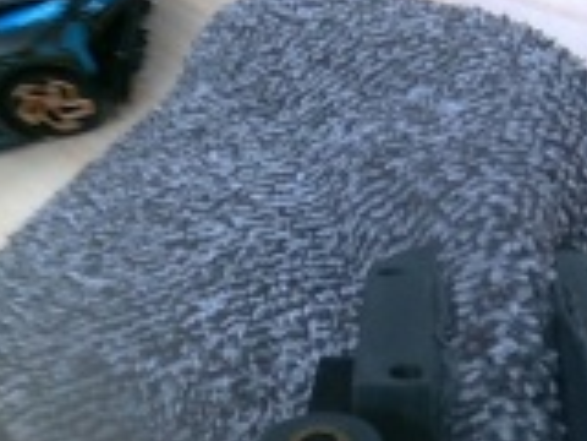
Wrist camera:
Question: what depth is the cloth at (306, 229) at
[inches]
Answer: 4.4 in

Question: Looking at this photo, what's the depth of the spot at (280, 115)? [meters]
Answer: 0.138 m

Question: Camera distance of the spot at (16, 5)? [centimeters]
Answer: 19.8 cm

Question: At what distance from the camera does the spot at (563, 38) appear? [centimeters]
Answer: 18.7 cm

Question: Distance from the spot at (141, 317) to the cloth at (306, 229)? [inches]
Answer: 1.0 in

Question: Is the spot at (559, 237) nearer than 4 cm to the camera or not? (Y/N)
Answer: N

